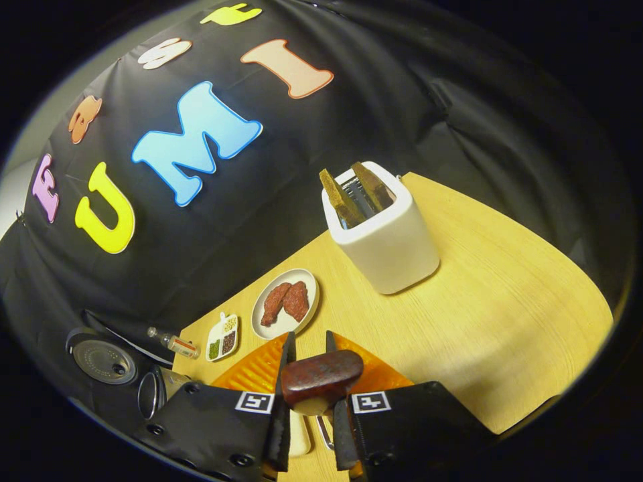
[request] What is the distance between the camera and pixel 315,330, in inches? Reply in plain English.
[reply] The range from the camera to pixel 315,330 is 14.5 in.
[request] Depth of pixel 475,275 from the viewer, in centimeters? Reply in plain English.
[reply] Pixel 475,275 is at a depth of 24.9 cm.
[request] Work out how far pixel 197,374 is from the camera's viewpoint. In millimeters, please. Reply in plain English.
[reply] Pixel 197,374 lies at roughly 464 mm from the camera.
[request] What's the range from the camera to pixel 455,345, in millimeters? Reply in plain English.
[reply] In camera coordinates, pixel 455,345 has a depth of 199 mm.
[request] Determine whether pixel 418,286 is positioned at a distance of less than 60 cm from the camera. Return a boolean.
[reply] true
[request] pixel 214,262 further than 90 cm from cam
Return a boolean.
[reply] false
